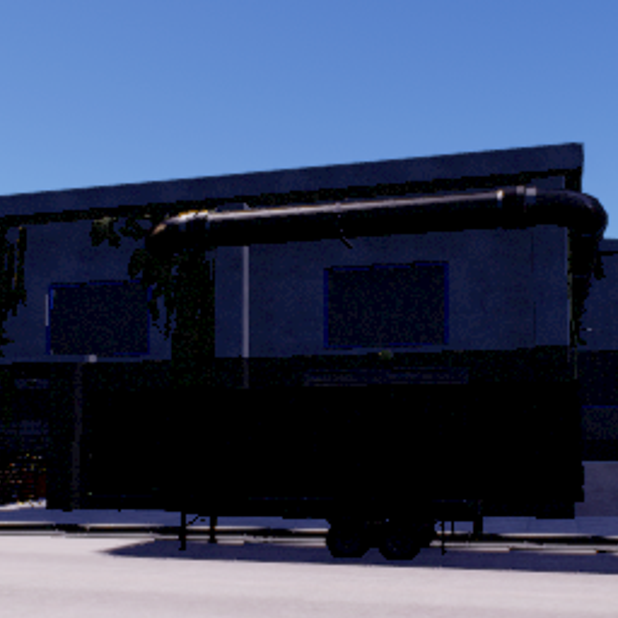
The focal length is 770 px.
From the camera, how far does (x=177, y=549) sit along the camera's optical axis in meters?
17.4

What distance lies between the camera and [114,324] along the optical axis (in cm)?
2690

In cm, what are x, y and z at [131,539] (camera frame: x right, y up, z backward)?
(-443, -587, -1938)

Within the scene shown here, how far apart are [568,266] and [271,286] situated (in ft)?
30.4

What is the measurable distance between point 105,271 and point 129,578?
15.4 metres

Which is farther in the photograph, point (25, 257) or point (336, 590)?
point (25, 257)

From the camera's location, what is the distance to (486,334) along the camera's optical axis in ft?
75.2

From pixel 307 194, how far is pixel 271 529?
1073cm

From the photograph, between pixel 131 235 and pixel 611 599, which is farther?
pixel 131 235

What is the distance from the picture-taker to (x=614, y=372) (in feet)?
113

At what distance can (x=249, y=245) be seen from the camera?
24.6 meters

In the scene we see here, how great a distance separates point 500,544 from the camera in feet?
55.9

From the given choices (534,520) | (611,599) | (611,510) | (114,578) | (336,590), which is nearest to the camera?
(611,599)

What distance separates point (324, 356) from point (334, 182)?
535 cm

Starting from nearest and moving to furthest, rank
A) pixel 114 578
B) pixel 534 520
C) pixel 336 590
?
1. pixel 336 590
2. pixel 114 578
3. pixel 534 520

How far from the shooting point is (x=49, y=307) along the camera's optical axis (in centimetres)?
2770

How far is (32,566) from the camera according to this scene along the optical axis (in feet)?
49.4

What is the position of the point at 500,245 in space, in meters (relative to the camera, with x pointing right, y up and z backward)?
(5.86, 1.87, -23.28)

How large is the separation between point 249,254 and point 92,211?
5.56 metres

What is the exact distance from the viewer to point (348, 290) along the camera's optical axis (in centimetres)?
2460

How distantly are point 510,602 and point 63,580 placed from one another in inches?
299

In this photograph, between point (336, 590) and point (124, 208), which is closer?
point (336, 590)

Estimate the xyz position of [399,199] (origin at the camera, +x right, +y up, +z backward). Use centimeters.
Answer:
(273, 315, -2298)
